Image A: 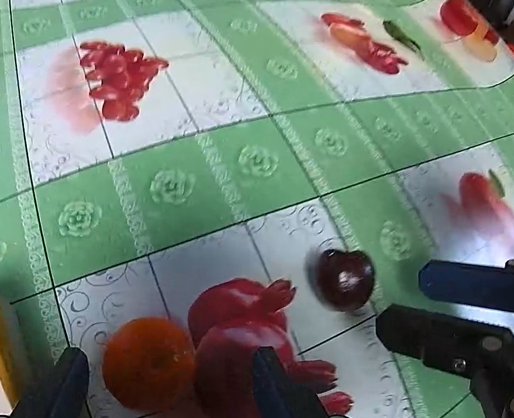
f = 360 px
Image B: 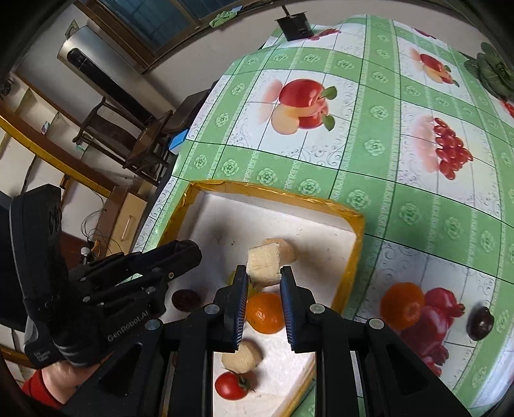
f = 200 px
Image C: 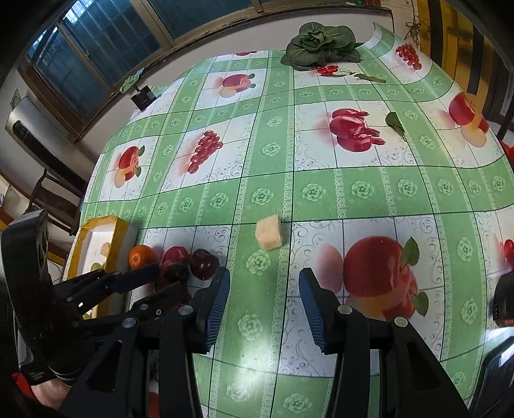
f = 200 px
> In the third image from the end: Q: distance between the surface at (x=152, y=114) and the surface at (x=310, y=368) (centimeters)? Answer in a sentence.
The distance from the surface at (x=152, y=114) to the surface at (x=310, y=368) is 15.9 cm.
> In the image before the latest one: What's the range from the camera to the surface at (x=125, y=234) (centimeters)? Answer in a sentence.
The surface at (x=125, y=234) is at a depth of 137.9 cm.
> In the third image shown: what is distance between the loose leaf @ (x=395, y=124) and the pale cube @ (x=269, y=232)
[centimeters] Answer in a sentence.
The distance from the loose leaf @ (x=395, y=124) to the pale cube @ (x=269, y=232) is 21.5 cm.
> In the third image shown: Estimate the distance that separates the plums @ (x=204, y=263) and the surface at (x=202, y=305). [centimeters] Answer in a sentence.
Measured in 3D, the distance from the plums @ (x=204, y=263) to the surface at (x=202, y=305) is 9.2 cm.
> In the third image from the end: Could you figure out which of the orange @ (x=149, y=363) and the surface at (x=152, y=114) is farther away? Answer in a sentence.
Between the orange @ (x=149, y=363) and the surface at (x=152, y=114), the object deeper in the scene is the surface at (x=152, y=114).
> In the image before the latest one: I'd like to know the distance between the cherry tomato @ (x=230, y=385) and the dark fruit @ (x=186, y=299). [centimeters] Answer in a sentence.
In the real scene, the cherry tomato @ (x=230, y=385) and the dark fruit @ (x=186, y=299) are separated by 9.5 cm, point to point.
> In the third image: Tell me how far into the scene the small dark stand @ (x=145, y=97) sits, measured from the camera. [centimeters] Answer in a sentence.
The estimated depth of the small dark stand @ (x=145, y=97) from the camera is 37.9 cm.
